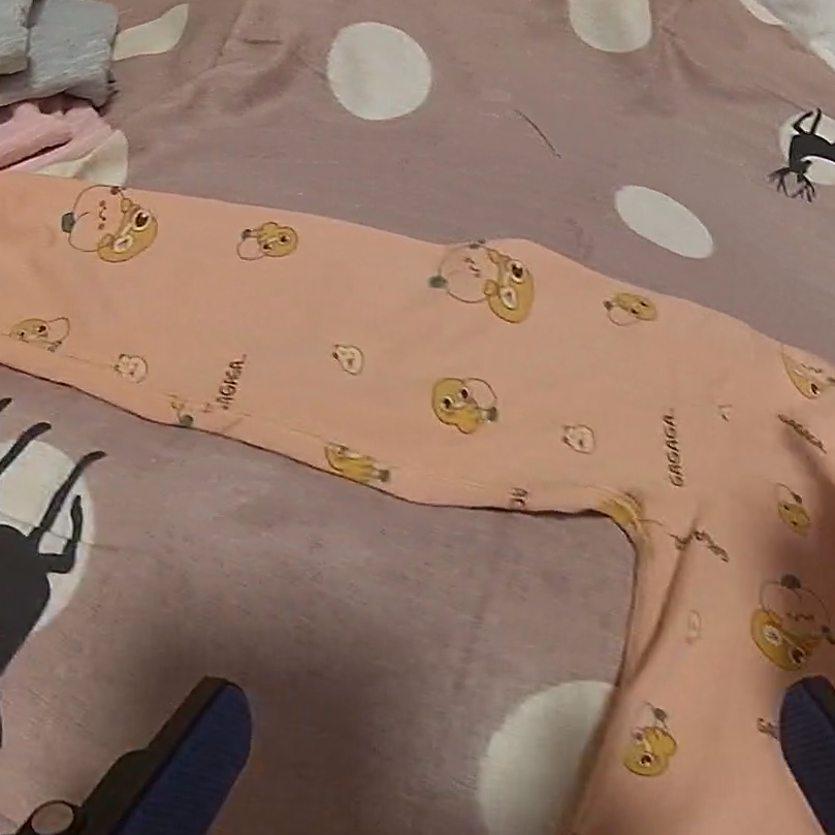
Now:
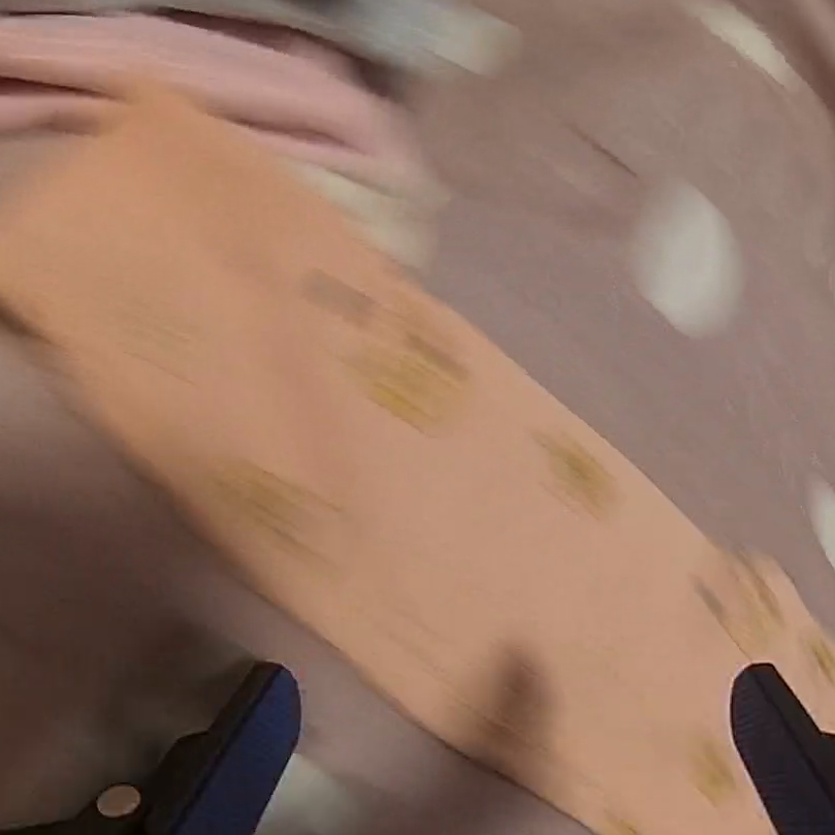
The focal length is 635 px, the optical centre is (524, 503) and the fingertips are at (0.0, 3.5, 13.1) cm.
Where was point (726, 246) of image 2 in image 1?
[417, 46]
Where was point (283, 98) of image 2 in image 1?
[12, 143]
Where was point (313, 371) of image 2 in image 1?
[54, 262]
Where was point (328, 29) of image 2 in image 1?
[25, 93]
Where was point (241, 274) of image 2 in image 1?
[8, 239]
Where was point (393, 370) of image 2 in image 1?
[103, 239]
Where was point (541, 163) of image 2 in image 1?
[224, 76]
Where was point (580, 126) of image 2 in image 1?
[251, 36]
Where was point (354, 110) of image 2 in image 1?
[60, 123]
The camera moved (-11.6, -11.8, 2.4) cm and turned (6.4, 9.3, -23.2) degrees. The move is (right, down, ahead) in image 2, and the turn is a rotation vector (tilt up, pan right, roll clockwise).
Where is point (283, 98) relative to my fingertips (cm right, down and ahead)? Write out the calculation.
Same point in image 1: (12, 143)
Lens distortion: too large to triangulate
Estimated depth ≈ 15.2 cm
Right of the camera ≈ -7.2 cm
Down from the camera ≈ -12.1 cm
Offset = (right, down, depth) - fingertips = (-7.2, -12.1, 15.2) - (0.0, 3.5, 13.1) = (-7.2, -15.6, 2.1) cm
Between the fingers? no
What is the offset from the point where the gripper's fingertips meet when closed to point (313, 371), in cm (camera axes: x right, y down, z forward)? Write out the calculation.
Same point in image 1: (54, 262)
Lens distortion: too large to triangulate
Estimated depth ≈ 15.4 cm
Right of the camera ≈ -5.4 cm
Down from the camera ≈ -3.4 cm
Offset = (right, down, depth) - fingertips = (-5.4, -3.4, 15.4) - (0.0, 3.5, 13.1) = (-5.4, -6.9, 2.3) cm
Between the fingers? no
